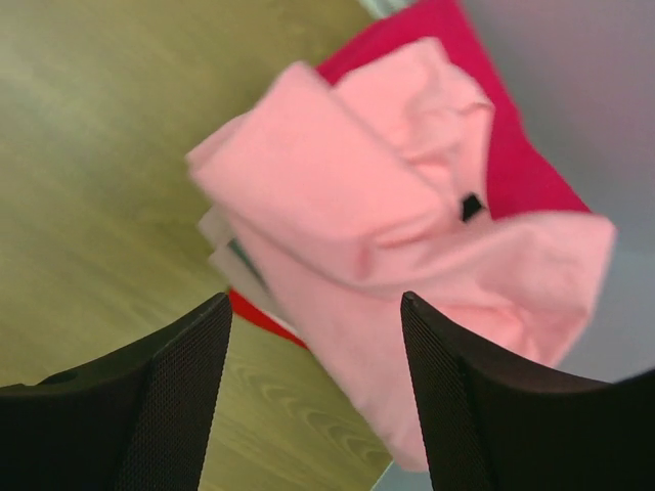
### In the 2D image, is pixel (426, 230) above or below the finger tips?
In the 2D image, pixel (426, 230) is above the finger tips.

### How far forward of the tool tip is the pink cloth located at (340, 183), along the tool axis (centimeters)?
I'd say 10cm.

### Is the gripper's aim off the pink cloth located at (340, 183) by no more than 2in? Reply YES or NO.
YES

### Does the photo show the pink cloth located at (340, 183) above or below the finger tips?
The pink cloth located at (340, 183) appears above the finger tips in the photo.

